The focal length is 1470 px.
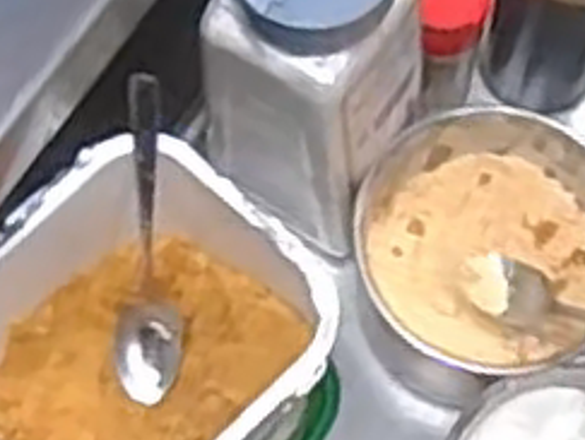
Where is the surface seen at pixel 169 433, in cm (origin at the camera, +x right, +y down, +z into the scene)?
(-4.6, 8.1, 57.4)

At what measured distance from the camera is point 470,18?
25.74 inches

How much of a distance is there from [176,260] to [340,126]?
92 mm

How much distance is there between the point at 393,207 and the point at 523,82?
0.104 metres

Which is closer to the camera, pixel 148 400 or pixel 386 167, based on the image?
pixel 148 400

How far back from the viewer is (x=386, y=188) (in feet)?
2.215

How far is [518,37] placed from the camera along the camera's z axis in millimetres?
701

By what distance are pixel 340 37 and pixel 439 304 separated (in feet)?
0.575

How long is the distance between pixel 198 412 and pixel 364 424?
5.28 inches

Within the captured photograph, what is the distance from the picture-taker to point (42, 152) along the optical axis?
0.534 meters

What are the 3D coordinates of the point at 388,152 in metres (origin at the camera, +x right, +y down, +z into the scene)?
(0.042, -0.029, 0.642)

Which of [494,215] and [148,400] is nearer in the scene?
[148,400]

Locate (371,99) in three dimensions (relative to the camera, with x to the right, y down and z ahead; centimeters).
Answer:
(3.2, -4.9, 59.6)

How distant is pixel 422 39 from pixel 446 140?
0.051 metres

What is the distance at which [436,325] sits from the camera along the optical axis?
0.672 m

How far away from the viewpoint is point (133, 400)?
0.580m

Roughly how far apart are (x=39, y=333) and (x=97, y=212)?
3.65 inches

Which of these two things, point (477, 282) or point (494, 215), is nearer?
point (477, 282)

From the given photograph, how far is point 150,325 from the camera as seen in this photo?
0.575 m

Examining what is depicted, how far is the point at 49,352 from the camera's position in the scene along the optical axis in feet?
1.956

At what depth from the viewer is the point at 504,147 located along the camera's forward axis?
26.23 inches
